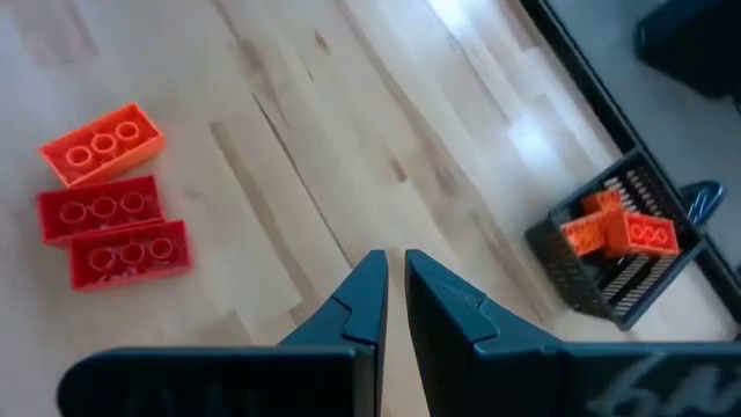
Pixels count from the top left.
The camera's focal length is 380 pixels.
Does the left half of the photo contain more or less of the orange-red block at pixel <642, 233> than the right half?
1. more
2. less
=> 2. less
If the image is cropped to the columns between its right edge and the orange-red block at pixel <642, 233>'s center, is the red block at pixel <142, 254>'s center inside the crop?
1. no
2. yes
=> 1. no
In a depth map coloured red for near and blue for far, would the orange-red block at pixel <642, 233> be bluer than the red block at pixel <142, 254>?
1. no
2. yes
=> 2. yes
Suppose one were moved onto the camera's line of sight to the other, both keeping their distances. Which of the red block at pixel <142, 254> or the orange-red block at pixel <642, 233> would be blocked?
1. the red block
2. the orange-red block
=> 2. the orange-red block
